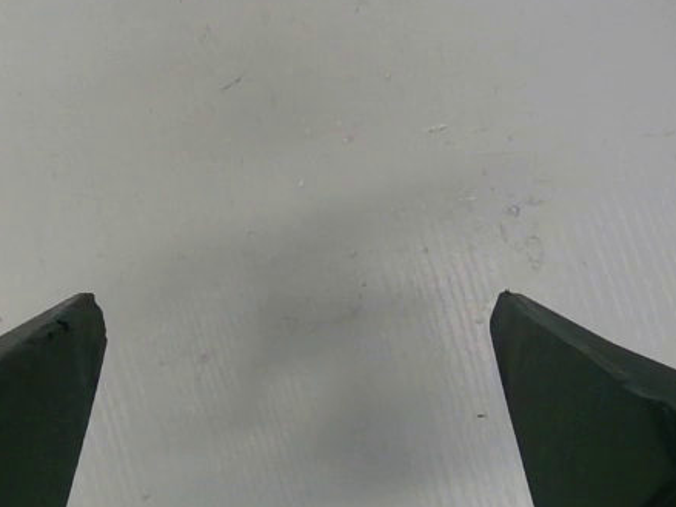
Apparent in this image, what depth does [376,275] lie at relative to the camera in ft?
0.938

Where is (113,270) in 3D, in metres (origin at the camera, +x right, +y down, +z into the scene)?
(-0.100, 0.007, 0.292)

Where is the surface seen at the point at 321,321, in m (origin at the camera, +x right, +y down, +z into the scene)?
(-0.007, 0.029, 0.285)

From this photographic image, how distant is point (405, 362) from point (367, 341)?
0.060 feet

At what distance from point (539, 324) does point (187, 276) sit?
0.638 ft

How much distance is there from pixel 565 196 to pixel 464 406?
0.098m

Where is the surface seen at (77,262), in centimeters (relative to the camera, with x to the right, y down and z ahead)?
(-11.7, 0.4, 29.3)

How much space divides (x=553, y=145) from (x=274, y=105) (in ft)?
0.403

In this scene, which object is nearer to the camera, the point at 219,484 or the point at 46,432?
the point at 46,432

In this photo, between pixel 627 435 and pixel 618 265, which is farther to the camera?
pixel 618 265

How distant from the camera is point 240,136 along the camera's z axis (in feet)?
0.969

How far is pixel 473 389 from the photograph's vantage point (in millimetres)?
279

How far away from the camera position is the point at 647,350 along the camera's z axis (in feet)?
0.909

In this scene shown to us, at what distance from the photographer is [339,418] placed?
281 mm

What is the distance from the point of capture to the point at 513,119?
291 millimetres

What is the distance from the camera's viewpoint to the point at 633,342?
278mm

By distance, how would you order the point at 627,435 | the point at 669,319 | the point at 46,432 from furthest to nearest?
the point at 669,319 > the point at 46,432 > the point at 627,435

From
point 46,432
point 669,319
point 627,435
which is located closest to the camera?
point 627,435

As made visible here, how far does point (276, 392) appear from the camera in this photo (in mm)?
284

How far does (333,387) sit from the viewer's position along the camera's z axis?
0.282 metres

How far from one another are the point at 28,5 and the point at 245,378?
20.4cm

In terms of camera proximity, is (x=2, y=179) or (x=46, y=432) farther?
(x=2, y=179)
